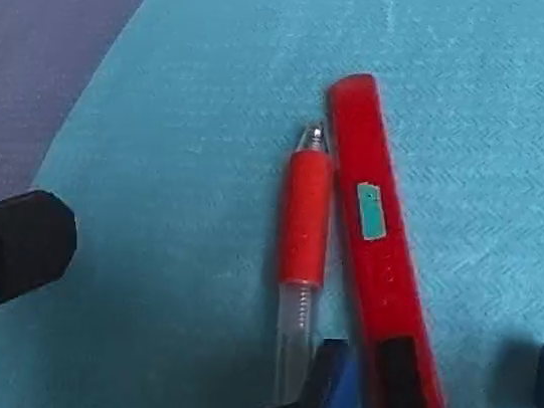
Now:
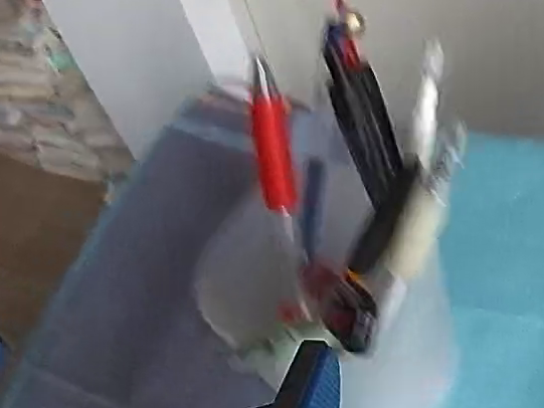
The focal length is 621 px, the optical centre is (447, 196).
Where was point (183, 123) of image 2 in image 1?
out of view
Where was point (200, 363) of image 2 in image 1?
out of view
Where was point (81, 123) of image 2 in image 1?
out of view
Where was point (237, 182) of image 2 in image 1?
out of view
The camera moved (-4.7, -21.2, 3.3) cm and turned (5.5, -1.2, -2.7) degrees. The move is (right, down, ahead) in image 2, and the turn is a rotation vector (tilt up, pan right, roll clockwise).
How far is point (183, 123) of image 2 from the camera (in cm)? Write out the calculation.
Match in image 1: out of view, so can't triangulate
Estimated depth ~ 37.3 cm
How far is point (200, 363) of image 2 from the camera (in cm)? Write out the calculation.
Match in image 1: out of view, so can't triangulate
Estimated depth ~ 26.4 cm
